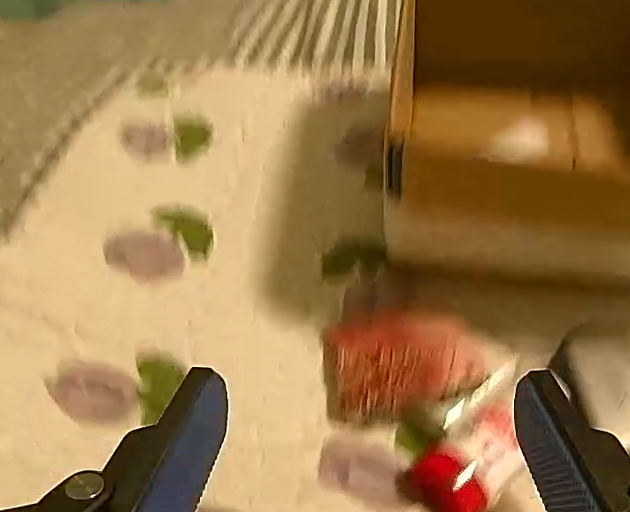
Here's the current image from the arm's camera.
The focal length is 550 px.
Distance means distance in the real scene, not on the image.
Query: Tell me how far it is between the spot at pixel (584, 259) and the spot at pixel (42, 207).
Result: 30.9 centimeters
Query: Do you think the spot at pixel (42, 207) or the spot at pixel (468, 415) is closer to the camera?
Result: the spot at pixel (468, 415)
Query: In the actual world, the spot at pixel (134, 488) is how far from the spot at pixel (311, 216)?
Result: 26.6 centimeters
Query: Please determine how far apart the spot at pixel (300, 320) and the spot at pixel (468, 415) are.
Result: 10.2 centimeters
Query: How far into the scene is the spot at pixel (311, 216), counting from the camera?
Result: 33.4 centimeters
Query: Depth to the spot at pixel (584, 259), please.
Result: 24.6 centimeters
